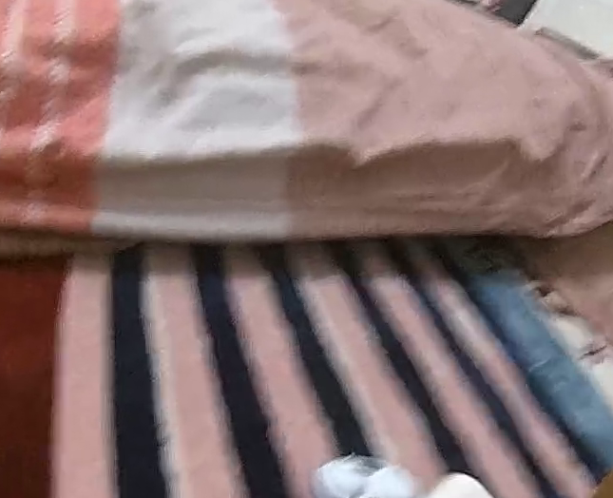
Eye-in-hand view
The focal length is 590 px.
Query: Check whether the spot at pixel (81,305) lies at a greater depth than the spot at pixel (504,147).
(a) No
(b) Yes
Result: (a)
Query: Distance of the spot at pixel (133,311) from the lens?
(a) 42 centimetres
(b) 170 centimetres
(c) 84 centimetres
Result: (a)
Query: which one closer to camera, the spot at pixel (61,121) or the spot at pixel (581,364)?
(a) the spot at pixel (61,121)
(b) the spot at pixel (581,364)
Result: (a)
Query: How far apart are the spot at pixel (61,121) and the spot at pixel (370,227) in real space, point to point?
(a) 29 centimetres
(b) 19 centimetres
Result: (a)
